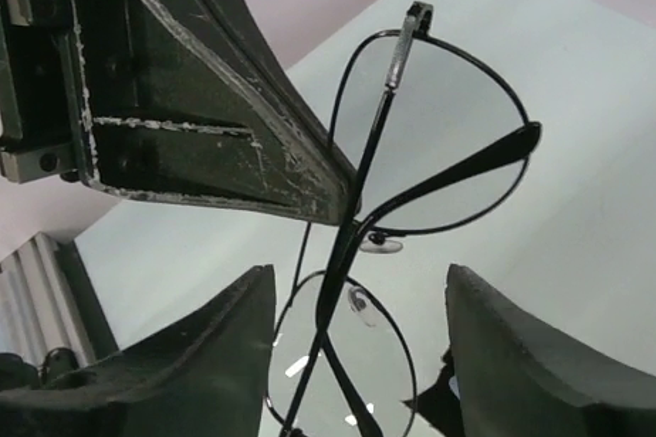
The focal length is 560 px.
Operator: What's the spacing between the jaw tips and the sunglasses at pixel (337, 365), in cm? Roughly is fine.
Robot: 3 cm
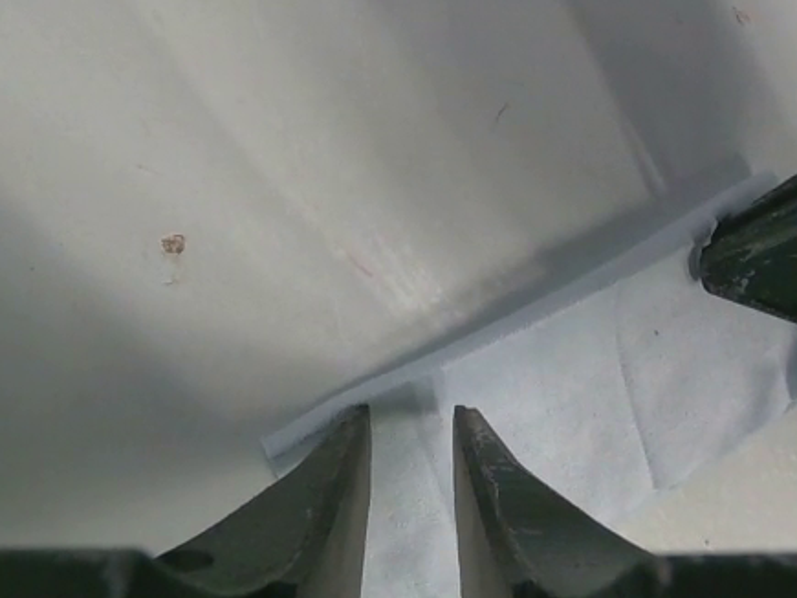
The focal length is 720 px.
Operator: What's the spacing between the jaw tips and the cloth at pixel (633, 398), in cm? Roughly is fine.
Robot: 6 cm
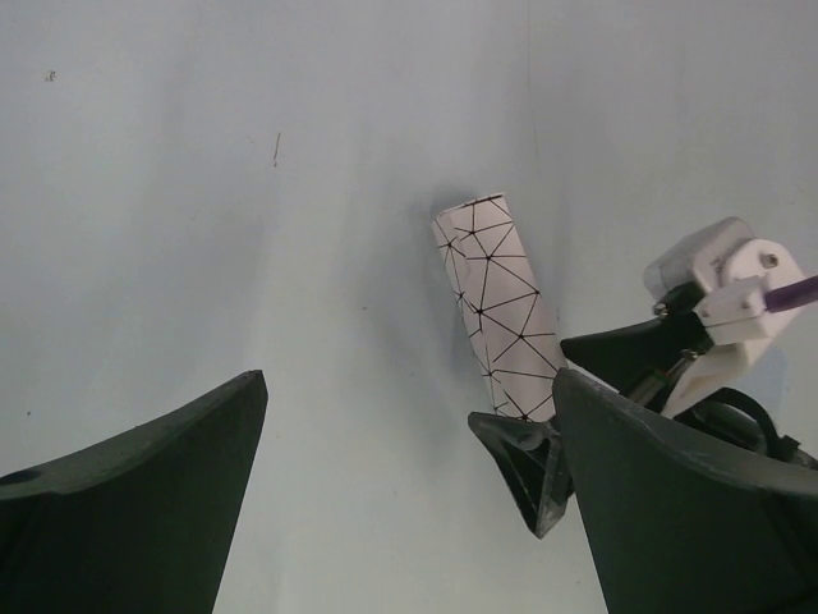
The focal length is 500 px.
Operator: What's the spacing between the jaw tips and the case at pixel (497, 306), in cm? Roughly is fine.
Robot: 20 cm
